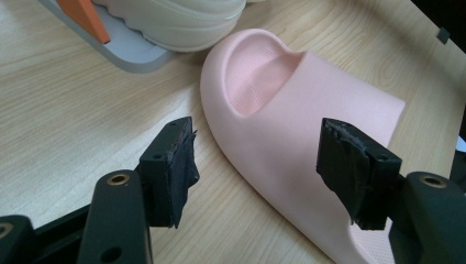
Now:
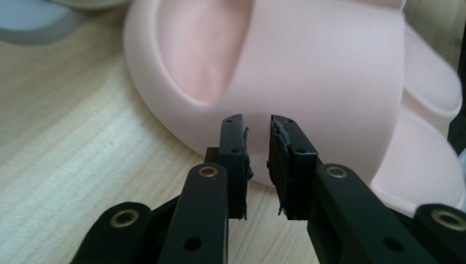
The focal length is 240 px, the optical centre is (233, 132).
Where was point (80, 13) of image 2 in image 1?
[171, 53]
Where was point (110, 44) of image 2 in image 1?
[186, 76]
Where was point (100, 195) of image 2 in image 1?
hidden
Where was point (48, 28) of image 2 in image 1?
[152, 62]
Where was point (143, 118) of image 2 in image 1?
[205, 131]
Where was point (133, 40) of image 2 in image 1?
[210, 77]
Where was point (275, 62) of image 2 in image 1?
[309, 103]
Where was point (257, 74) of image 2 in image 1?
[297, 110]
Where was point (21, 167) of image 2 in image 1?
[126, 155]
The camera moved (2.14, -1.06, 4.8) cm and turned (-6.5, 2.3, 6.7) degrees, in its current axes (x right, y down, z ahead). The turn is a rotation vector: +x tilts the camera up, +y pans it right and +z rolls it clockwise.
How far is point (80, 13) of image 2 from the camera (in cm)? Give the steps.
In image 1: (171, 53)
Lens distortion: small
Without the rotation = (171, 53) rotated by (6.5, -2.3, -6.7) degrees = (147, 29)
Shift in x = 147 − 80 = 67 px
Pixels from centre = 147 − 233 = -86 px
Depth = (focal length × move right − pixels from centre × move ahead) ÷ shift = (240 × 2.14 − (-86) × 4.8) ÷ 67 = (513.6 − (-412.8)) ÷ 67 = 926.4 ÷ 67 = 13.8 cm
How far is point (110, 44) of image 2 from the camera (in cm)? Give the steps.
In image 1: (186, 76)
Lens distortion: small
Without the rotation = (186, 76) rotated by (6.5, -2.3, -6.7) degrees = (166, 53)
Shift in x = 166 − 110 = 56 px
Pixels from centre = 166 − 233 = -67 px
Depth = (focal length × move right − pixels from centre × move ahead) ÷ shift = (240 × 2.14 − (-67) × 4.8) ÷ 56 = (513.6 − (-321.6)) ÷ 56 = 835.2 ÷ 56 = 14.9 cm
